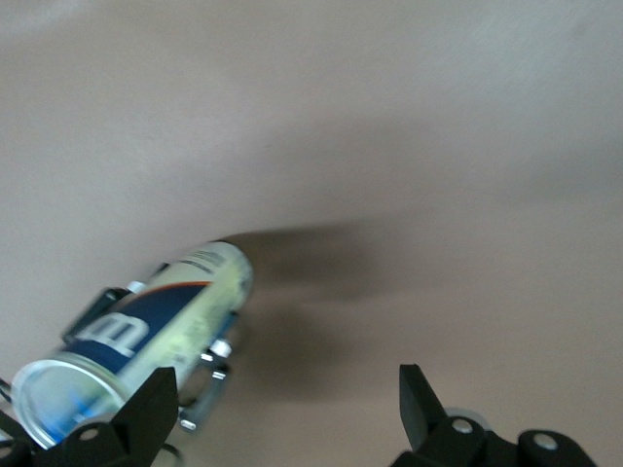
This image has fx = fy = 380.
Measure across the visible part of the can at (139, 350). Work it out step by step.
True size ≈ 21.4 cm
Opposite edges: (26, 430), (251, 272)
Size in the image = √((251 − 26)² + (430 − 272)²) = 275 px
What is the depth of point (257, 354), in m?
0.437
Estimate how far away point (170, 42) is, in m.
0.338
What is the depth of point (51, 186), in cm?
42.5
